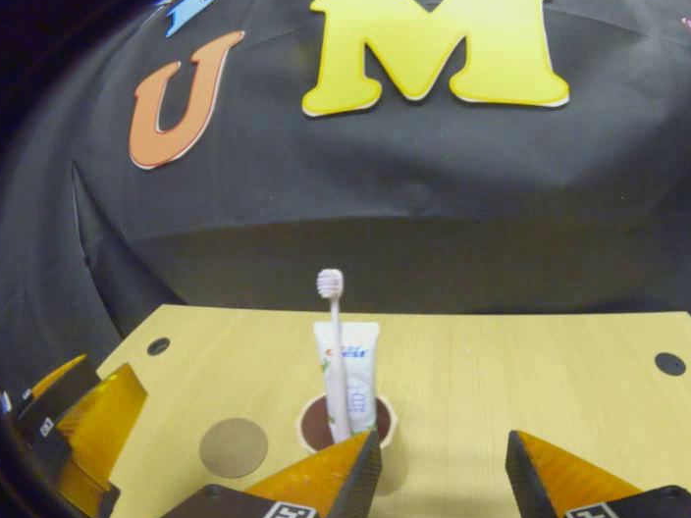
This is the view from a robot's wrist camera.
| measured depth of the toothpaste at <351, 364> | 8.8 inches. |
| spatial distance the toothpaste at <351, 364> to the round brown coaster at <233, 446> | 8.1 inches. |
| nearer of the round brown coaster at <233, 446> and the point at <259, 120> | The round brown coaster at <233, 446>. |
